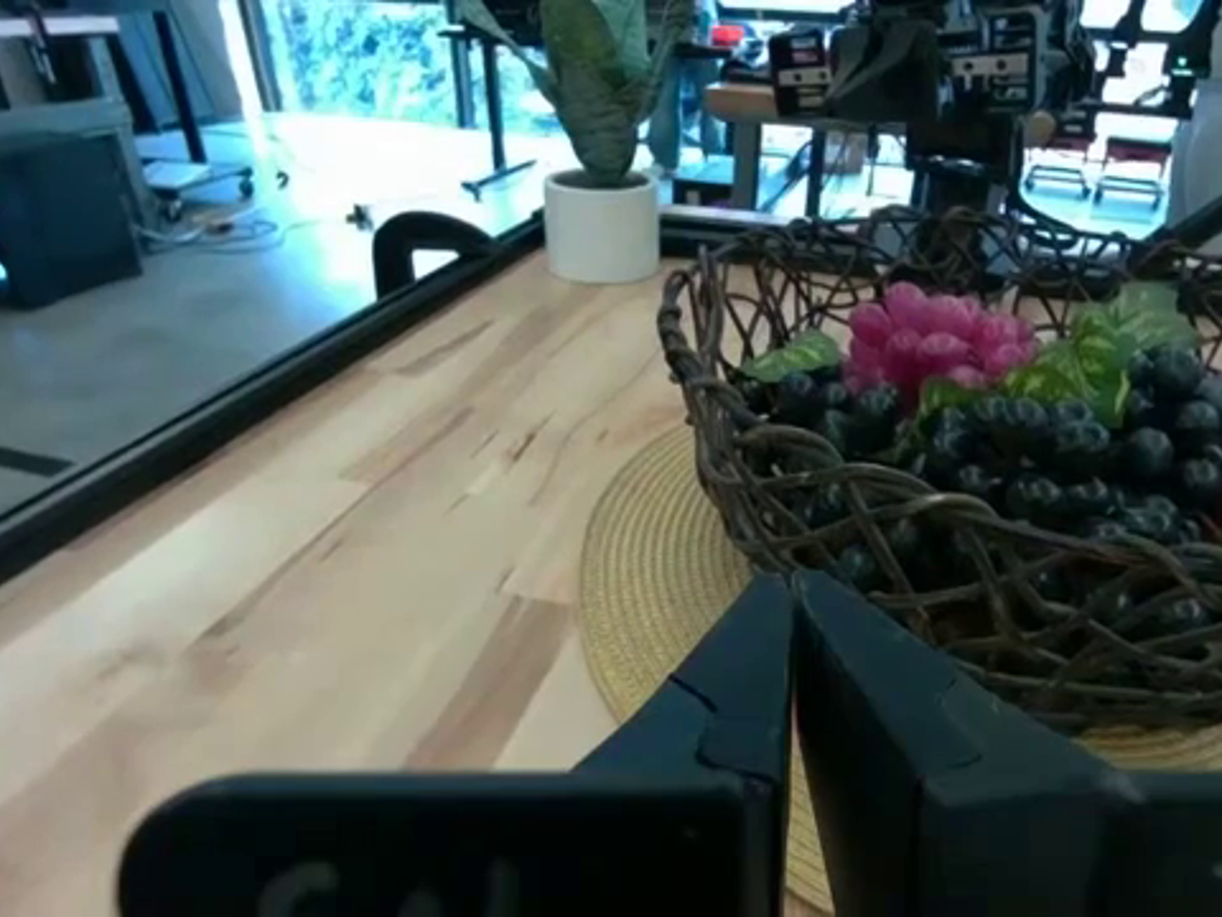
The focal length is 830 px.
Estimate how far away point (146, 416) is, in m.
2.238
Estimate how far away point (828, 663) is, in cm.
8.4
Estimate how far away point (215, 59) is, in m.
4.358
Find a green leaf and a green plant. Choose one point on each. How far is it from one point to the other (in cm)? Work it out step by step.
Green leaf: pixel (808, 355), depth ≈ 35.4 cm
Green plant: pixel (596, 77), depth ≈ 59.4 cm
Difference across the image ≈ 26.4 cm
Depth difference = 59.4 − 35.4 = 24.0 cm
Distance = √(difference across the image² + depth difference²) = √(26.4² + 24.0²) = 35.7 cm
